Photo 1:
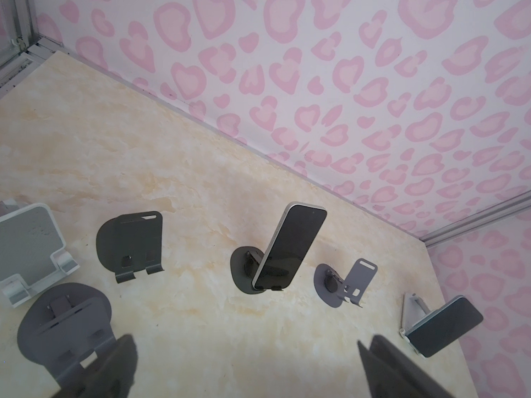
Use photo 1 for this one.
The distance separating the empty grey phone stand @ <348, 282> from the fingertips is 40.8 cm.
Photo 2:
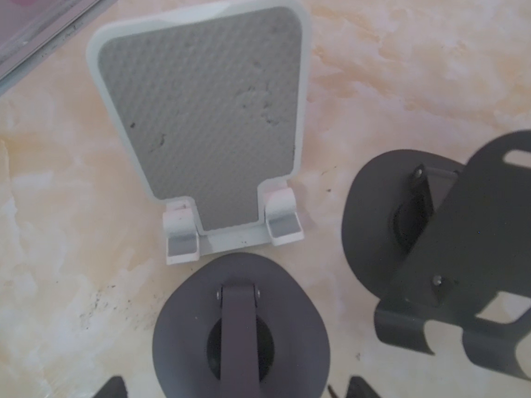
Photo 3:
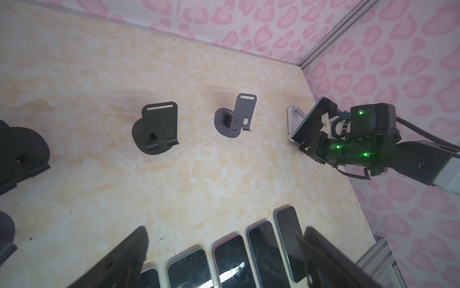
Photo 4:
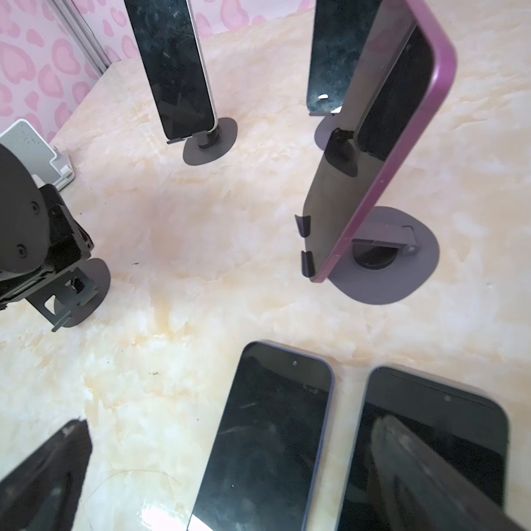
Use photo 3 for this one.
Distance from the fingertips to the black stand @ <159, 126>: 22.7 cm.
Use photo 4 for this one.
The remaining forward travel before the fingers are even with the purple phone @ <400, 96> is 7.3 cm.
